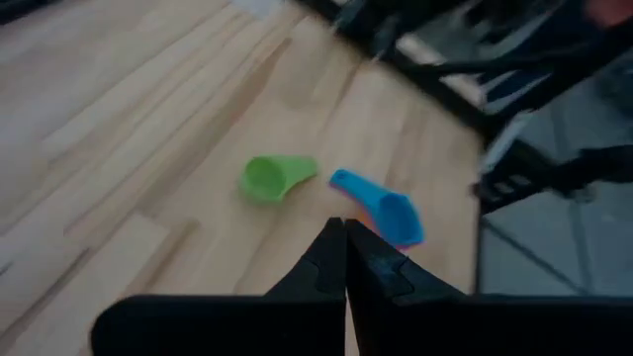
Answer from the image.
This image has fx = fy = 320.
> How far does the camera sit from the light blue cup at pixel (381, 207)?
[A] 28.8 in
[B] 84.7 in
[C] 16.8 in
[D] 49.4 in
C
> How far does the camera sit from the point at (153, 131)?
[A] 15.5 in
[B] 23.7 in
A
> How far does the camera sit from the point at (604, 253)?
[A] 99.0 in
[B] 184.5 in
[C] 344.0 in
A
